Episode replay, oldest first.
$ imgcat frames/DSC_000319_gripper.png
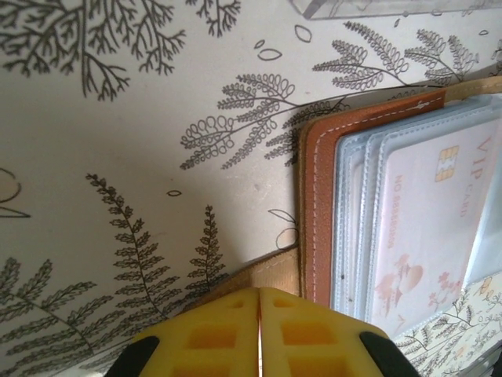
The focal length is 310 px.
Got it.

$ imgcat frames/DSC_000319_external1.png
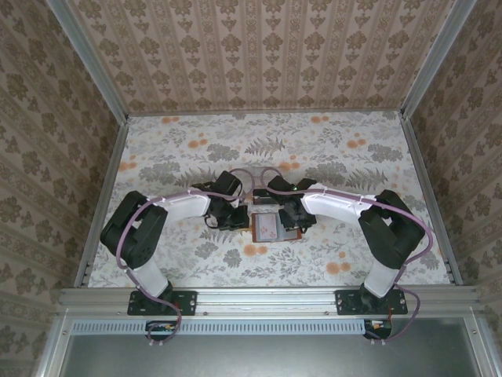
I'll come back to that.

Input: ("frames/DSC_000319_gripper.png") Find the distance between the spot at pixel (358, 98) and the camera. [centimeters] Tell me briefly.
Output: Roughly 8.9 centimetres from the viewpoint.
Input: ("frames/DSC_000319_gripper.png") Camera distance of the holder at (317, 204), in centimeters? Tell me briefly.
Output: Roughly 8.9 centimetres.
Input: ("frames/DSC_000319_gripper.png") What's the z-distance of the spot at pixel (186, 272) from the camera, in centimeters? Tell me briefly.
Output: Roughly 8.4 centimetres.
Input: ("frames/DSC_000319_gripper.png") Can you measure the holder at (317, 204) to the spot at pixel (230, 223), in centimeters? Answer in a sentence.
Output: My estimate is 2.6 centimetres.
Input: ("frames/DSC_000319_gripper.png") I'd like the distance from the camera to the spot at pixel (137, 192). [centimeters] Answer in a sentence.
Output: That's 6.9 centimetres.
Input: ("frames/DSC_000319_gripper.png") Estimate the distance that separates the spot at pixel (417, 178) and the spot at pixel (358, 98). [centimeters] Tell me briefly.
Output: 3.1 centimetres or so.
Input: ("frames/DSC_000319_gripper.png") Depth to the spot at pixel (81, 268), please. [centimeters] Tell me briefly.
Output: 6.9 centimetres, roughly.
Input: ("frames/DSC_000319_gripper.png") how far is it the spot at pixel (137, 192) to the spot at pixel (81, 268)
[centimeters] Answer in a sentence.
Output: I'd say 2.2 centimetres.
